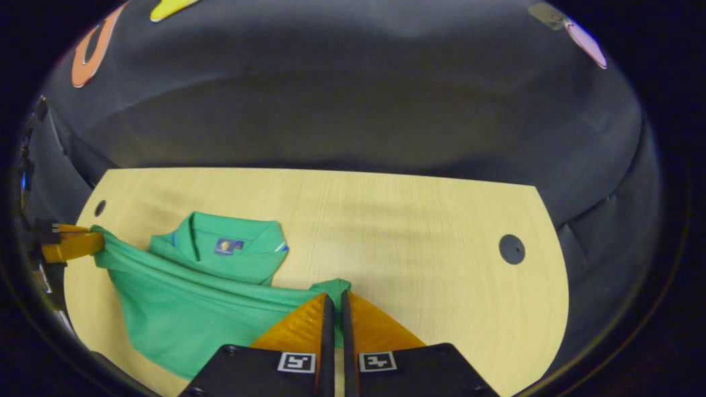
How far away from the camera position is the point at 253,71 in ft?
0.632

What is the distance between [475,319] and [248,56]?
16.99 inches

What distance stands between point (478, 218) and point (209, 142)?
44.7cm

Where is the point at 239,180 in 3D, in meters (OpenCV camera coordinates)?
(-0.185, -0.034, 0.318)

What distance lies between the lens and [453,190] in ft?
1.044

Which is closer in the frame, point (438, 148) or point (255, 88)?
point (255, 88)

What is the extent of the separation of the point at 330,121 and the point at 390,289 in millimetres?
241

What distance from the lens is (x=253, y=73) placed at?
0.196 meters

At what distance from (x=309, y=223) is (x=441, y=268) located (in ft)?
0.577

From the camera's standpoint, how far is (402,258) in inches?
9.46

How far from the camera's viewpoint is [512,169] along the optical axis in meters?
0.313

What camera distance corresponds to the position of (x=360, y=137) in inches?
11.25

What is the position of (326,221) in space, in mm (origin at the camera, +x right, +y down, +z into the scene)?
(-33, 34, 273)

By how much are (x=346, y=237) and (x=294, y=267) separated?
74mm

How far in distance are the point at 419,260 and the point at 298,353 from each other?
203 millimetres

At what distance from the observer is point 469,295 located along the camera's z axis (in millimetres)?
205

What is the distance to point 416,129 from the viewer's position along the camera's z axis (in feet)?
0.878

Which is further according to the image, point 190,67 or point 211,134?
point 211,134

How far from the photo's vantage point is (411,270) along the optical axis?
0.757ft

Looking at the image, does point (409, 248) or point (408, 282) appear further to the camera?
point (409, 248)

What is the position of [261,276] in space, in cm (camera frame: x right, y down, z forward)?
(-10.2, 10.1, 21.4)
